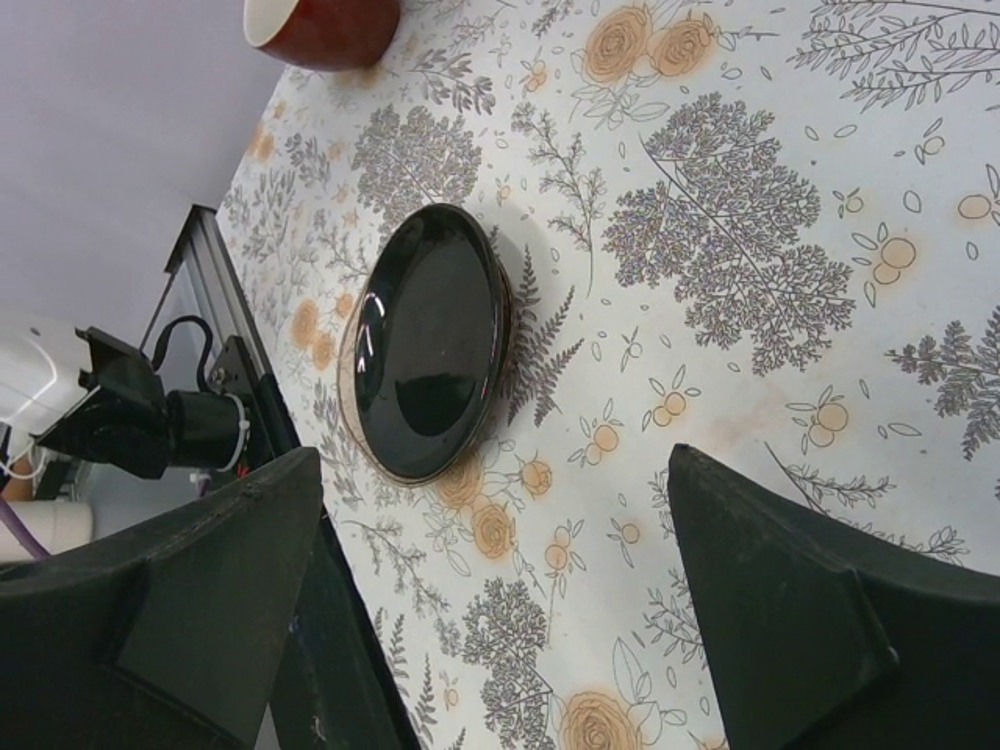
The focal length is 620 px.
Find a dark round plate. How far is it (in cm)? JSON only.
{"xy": [435, 300], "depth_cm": 34.8}
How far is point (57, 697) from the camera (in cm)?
6.2
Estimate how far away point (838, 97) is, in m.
0.229
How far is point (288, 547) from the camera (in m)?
0.124
